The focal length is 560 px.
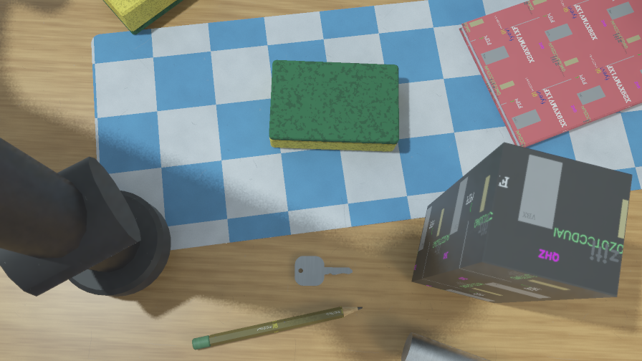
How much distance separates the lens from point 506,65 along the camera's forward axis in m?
0.529

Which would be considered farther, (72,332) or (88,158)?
(72,332)

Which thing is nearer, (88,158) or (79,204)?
(79,204)

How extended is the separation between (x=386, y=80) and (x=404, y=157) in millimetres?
72

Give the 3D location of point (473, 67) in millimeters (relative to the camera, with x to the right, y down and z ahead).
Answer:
(146, -108, 538)

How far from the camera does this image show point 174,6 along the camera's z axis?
54.0 cm

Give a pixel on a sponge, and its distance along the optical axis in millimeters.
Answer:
(334, 106), 492 millimeters

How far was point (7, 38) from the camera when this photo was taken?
0.529 meters

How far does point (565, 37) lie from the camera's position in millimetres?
538

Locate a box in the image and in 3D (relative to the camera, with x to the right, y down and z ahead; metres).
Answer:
(526, 230), at (0.112, 0.027, 0.303)

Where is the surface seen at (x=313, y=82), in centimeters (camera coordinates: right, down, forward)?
(-0.7, -8.7, 49.7)

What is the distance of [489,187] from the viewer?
0.322 meters

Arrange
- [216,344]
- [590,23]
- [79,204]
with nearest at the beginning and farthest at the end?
[79,204] < [216,344] < [590,23]

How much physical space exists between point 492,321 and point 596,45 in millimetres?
282

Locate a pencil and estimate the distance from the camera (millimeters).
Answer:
[271,326], 469 millimeters

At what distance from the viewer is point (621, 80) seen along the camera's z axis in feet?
1.738

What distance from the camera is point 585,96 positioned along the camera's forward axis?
0.525m

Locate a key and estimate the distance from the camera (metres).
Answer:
(314, 271), 0.486 metres

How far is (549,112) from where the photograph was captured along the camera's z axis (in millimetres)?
520

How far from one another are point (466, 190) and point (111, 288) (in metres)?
0.284

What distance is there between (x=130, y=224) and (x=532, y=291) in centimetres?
26.9
